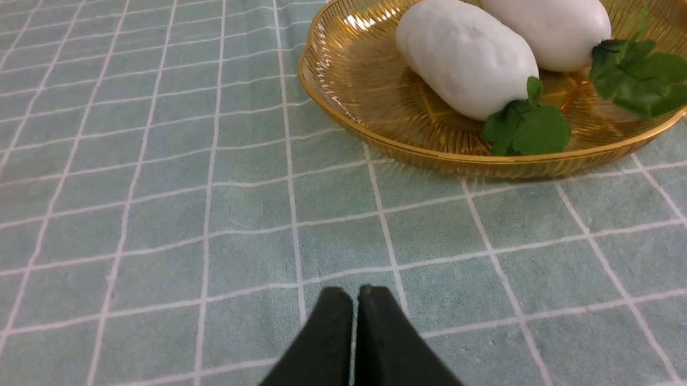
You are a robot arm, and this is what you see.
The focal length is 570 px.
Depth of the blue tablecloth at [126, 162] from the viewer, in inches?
14.2 inches
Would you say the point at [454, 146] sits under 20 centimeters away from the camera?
No
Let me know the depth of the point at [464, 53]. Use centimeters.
32.7 centimeters
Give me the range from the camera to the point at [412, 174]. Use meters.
0.324 meters
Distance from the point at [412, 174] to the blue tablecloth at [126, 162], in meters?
0.180 meters
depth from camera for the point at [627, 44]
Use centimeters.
33.0 centimeters
